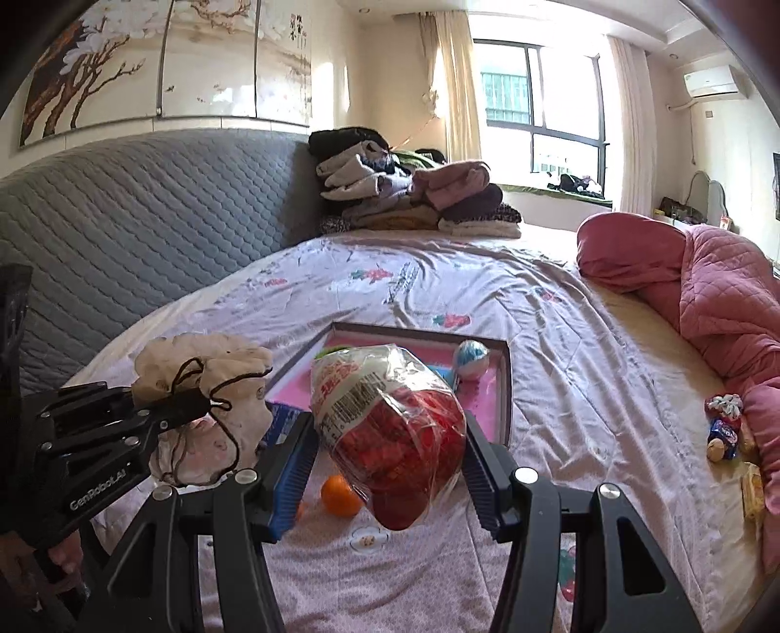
[request] Suppose a depth sensor read the ball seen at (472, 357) as exactly as far away as the orange fruit seen at (340, 499), and the reading for the orange fruit seen at (340, 499) was accurate. Was the reading for the ball too low or too high?
[reply] too low
[request] If you crop this photo from the top edge downward, is the orange fruit seen at (340, 499) the last of the two to be cut away, compared with the ball?
[reply] yes
[request] In image pixels, stepping by dx = x of the ball minus x of the orange fruit seen at (340, 499) moves you which way, left or right?
[reply] right
[request] If this photo were flipped horizontally, which side of the ball would the orange fruit seen at (340, 499) appear on, right or left?
[reply] right
[request] If pixel rows were numbered from the bottom of the photo upward, which of the orange fruit seen at (340, 499) or the ball would sit on a lower-numbered row?
[reply] the orange fruit
[request] Of the orange fruit seen at (340, 499) and the ball, is the orange fruit seen at (340, 499) the one that isn't nearer the camera?
[reply] no
